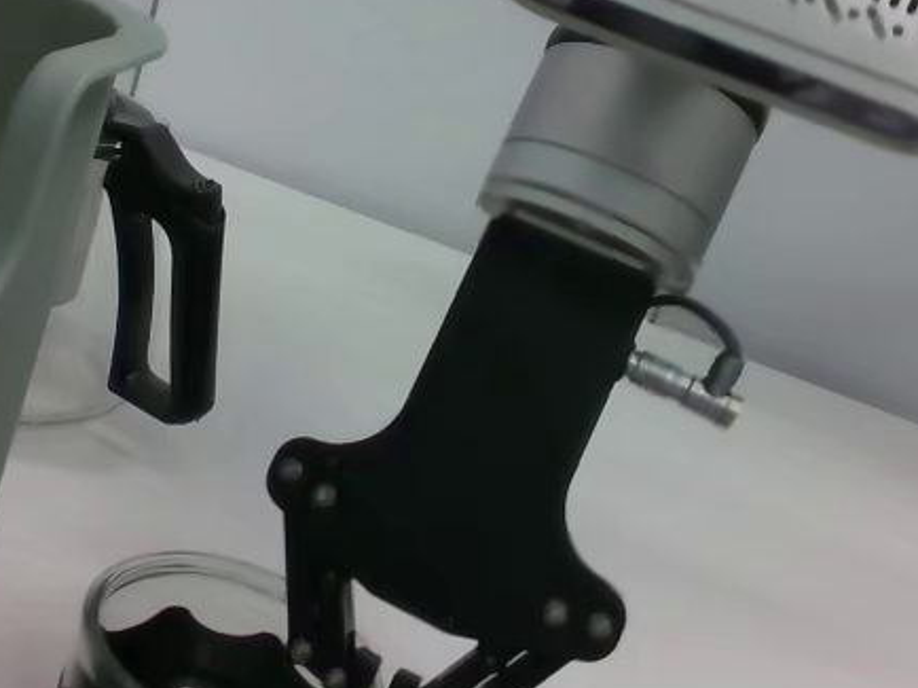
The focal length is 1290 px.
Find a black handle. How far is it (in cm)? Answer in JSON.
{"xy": [153, 183], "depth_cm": 45.0}
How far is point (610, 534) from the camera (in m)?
0.54
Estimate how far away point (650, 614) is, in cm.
48.7
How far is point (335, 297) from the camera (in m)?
0.70
